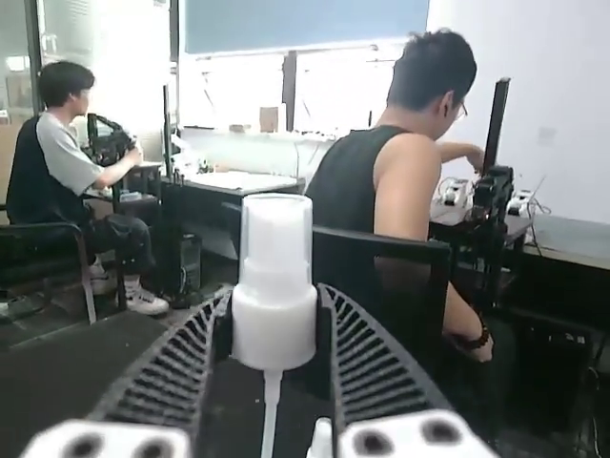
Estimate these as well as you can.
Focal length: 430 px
| farther object (the spot at x=18, y=240 | the spot at x=90, y=22) | the spot at x=90, y=22 |
| farther object (the spot at x=562, y=172 | the spot at x=147, y=24) | the spot at x=147, y=24 |
| farther object (the spot at x=564, y=119 | the spot at x=280, y=35) | the spot at x=280, y=35 |
| distance from camera to the spot at x=242, y=53 | 9.9 ft |
| estimated 3D distance, the spot at x=562, y=172 to the spot at x=90, y=22 | 10.4 ft |
| true distance the spot at x=242, y=53 to the spot at x=147, y=24 | 2.8 ft |
